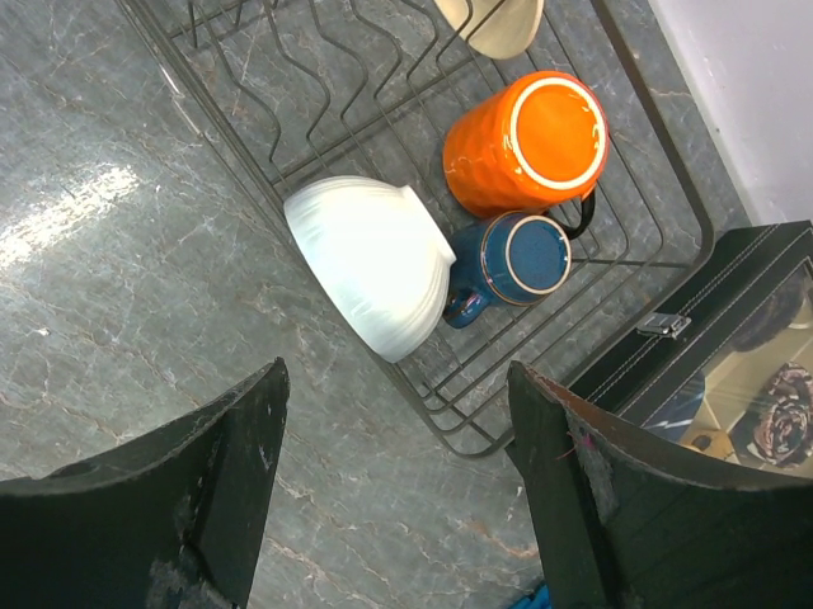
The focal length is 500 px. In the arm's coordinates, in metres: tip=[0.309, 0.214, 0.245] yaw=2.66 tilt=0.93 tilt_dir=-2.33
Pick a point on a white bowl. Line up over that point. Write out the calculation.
White bowl: at (369, 237)
Where the gripper would land: (293, 339)
Gap right in the picture: about 0.021 m
Gap up in the picture: about 0.057 m
Picture right, in the arm's axes = (cos(yaw), sin(yaw)) = (cos(2.66), sin(2.66)) = (-0.886, 0.463)
Picture up, in the arm's axes = (-sin(yaw), cos(yaw)) = (-0.463, -0.886)
Move = gap right * picture right + gap up * picture up = 0.021 * (-0.886, 0.463) + 0.057 * (-0.463, -0.886) = (-0.045, -0.041) m
Goal = tip + move = (0.309, 0.214) + (-0.045, -0.041) = (0.264, 0.173) m
Length of the move = sqrt((-0.045)^2 + (-0.041)^2) = 0.061 m
Lined up before moving (within 0.02 m)? 0.061 >= 0.02, so no
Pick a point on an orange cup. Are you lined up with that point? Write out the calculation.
Orange cup: at (526, 151)
Where the gripper would land: (293, 339)
Gap right in the picture: about 0.125 m
Gap up in the picture: about 0.116 m
Picture right, in the arm's axes = (cos(yaw), sin(yaw)) = (cos(2.66), sin(2.66)) = (-0.886, 0.463)
Picture up, in the arm's axes = (-sin(yaw), cos(yaw)) = (-0.463, -0.886)
Move = gap right * picture right + gap up * picture up = 0.125 * (-0.886, 0.463) + 0.116 * (-0.463, -0.886) = (-0.164, -0.045) m
Goal = tip + move = (0.309, 0.214) + (-0.164, -0.045) = (0.145, 0.169) m
Length of the move = sqrt((-0.164)^2 + (-0.045)^2) = 0.170 m
Lined up (within 0.02 m)? 0.170 >= 0.02, so no
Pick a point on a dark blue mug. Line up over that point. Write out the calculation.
Dark blue mug: at (512, 254)
Where the gripper would land: (293, 339)
Gap right in the picture: about 0.120 m
Gap up in the picture: about 0.054 m
Picture right, in the arm's axes = (cos(yaw), sin(yaw)) = (cos(2.66), sin(2.66)) = (-0.886, 0.463)
Picture up, in the arm's axes = (-sin(yaw), cos(yaw)) = (-0.463, -0.886)
Move = gap right * picture right + gap up * picture up = 0.120 * (-0.886, 0.463) + 0.054 * (-0.463, -0.886) = (-0.131, 0.008) m
Goal = tip + move = (0.309, 0.214) + (-0.131, 0.008) = (0.178, 0.222) m
Length of the move = sqrt((-0.131)^2 + 0.008^2) = 0.131 m
Lined up before moving (within 0.02 m)? 0.131 >= 0.02, so no
